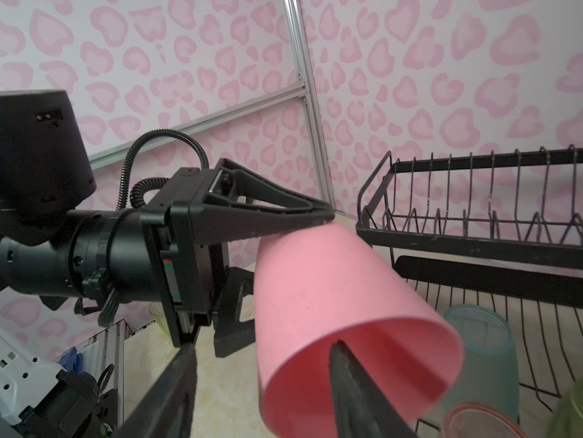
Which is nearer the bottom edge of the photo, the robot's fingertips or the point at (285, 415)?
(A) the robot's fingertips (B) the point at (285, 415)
B
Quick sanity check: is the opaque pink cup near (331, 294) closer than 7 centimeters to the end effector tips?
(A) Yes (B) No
A
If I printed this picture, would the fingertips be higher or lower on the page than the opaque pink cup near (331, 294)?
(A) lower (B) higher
A
